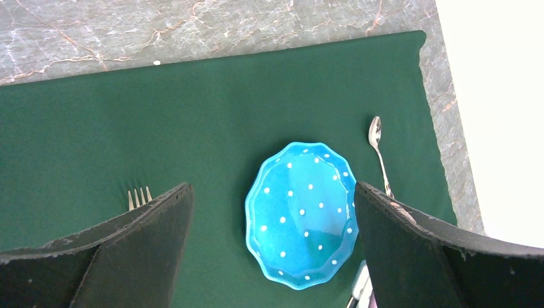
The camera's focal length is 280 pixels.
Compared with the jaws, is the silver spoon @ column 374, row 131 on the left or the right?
right

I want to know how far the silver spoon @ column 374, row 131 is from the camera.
about 476 millimetres

